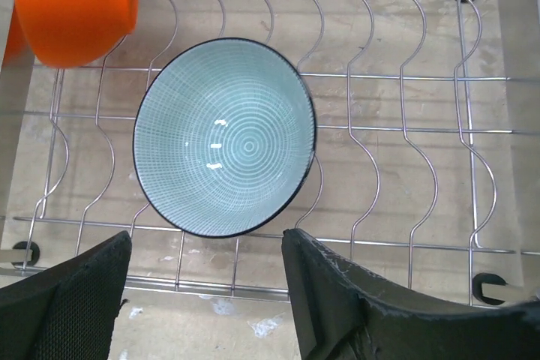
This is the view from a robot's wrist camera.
The remaining forward travel before the fingers are even with the orange bowl at [74, 29] is 5.0 in.
The left-right offset of the orange bowl at [74, 29] with respect to the end effector is 3.5 in to the left.
The teal bowl at [224, 133] has a depth from the camera of 8.1 in.
